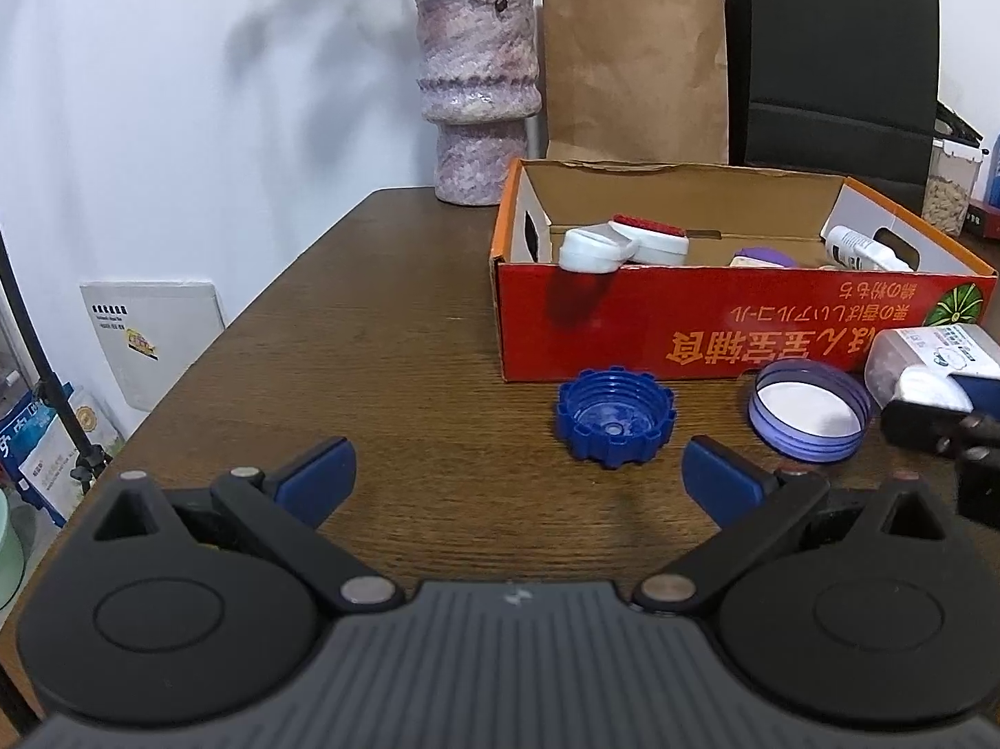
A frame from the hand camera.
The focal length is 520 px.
To set a cup down as far from the black paper bag located at (831, 33) as possible, which side of the image should it go on, left or right? -> Left
If the frame stays fixed, which way must the picture move to put the red cardboard box located at (700, 318) in the centre, left or right? -> Left
Trimming one side off the image so that the red cardboard box located at (700, 318) stays in, which side goes, the left or right? -> Left
If a curtain were drawn across the photo starting from the left edge, would the black paper bag located at (831, 33) be hidden before the centre is? -> No
